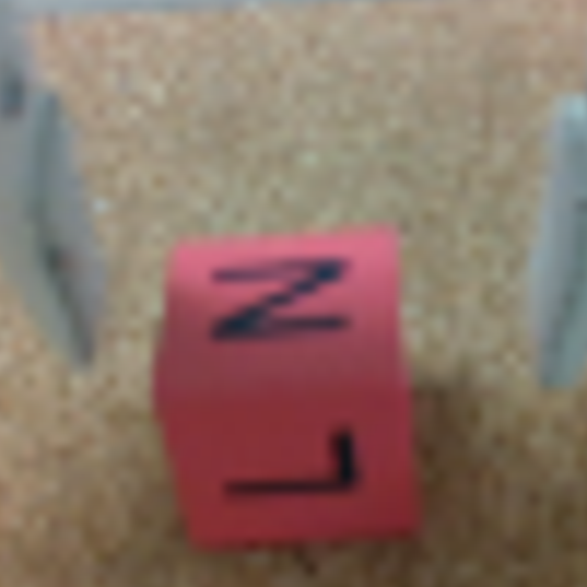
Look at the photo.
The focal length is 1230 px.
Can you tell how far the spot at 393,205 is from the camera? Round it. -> Approximately 25 cm
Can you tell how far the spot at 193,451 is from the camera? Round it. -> Approximately 17 cm
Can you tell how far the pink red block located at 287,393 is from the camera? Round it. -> Approximately 17 cm
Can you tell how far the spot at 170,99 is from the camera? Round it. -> Approximately 29 cm
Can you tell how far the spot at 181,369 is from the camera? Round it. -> Approximately 17 cm
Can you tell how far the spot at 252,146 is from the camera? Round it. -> Approximately 27 cm
